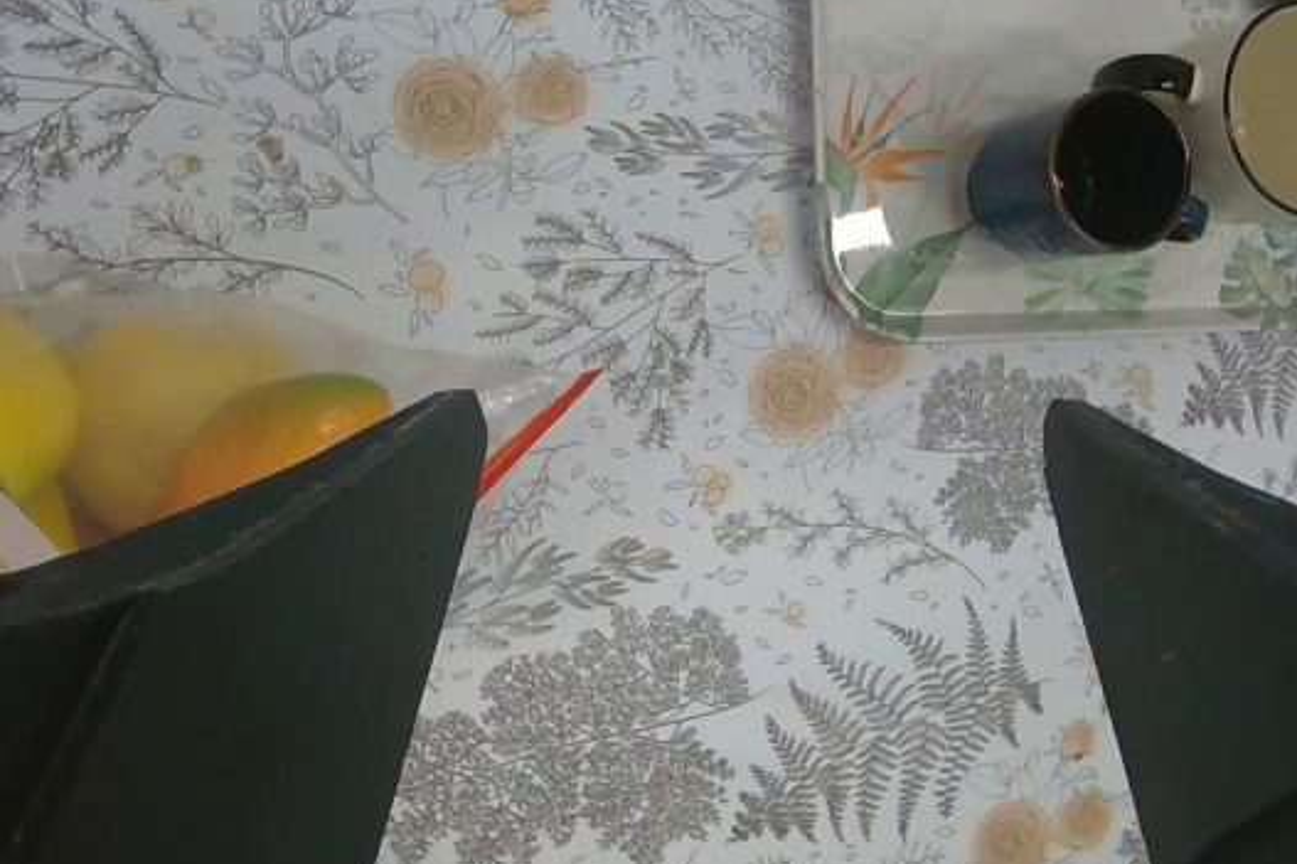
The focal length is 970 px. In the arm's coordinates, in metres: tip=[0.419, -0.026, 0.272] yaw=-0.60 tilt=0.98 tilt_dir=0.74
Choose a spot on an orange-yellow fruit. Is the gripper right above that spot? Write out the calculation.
Orange-yellow fruit: pixel (269, 432)
Spot straight below the gripper: (562, 381)
Offset right in the image ≈ -0.091 m
Offset up in the image ≈ -0.012 m
Image right, in the arm's axes = (cos(yaw), sin(yaw)) = (cos(-0.60), sin(-0.60)) = (0.825, -0.565)
Image up, in the arm's axes = (-sin(yaw), cos(yaw)) = (0.565, 0.825)
Move = offset right × image right + offset up × image up = -0.091 × (0.825, -0.565) + (-0.012) × (0.565, 0.825) = (-0.082, 0.042) m
Target = tip + move = (0.419, -0.026) + (-0.082, 0.042) = (0.337, 0.016) m
Distance to move = √((-0.082)² + 0.042²) = 0.092 m
Lined up (within 0.02 m)? 0.092 ≥ 0.02, so no
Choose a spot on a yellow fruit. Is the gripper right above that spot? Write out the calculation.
Yellow fruit: pixel (151, 402)
Spot straight below the gripper: (562, 381)
Offset right in the image ≈ -0.126 m
Offset up in the image ≈ -0.005 m
Image right, in the arm's axes = (cos(yaw), sin(yaw)) = (cos(-0.60), sin(-0.60)) = (0.825, -0.565)
Image up, in the arm's axes = (-sin(yaw), cos(yaw)) = (0.565, 0.825)
Move = offset right × image right + offset up × image up = -0.126 × (0.825, -0.565) + (-0.005) × (0.565, 0.825) = (-0.107, 0.067) m
Target = tip + move = (0.419, -0.026) + (-0.107, 0.067) = (0.312, 0.041) m
Distance to move = √((-0.107)² + 0.067²) = 0.126 m
Lined up (within 0.02 m)? 0.126 ≥ 0.02, so no
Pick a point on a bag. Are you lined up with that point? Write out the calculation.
Bag: pixel (232, 353)
Spot straight below the gripper: (562, 381)
Offset right in the image ≈ -0.110 m
Offset up in the image ≈ 0.010 m
Image right, in the arm's axes = (cos(yaw), sin(yaw)) = (cos(-0.60), sin(-0.60)) = (0.825, -0.565)
Image up, in the arm's axes = (-sin(yaw), cos(yaw)) = (0.565, 0.825)
Move = offset right × image right + offset up × image up = -0.110 × (0.825, -0.565) + 0.010 × (0.565, 0.825) = (-0.085, 0.070) m
Target = tip + move = (0.419, -0.026) + (-0.085, 0.070) = (0.334, 0.044) m
Distance to move = √((-0.085)² + 0.070²) = 0.110 m
Lined up (within 0.02 m)? 0.110 ≥ 0.02, so no
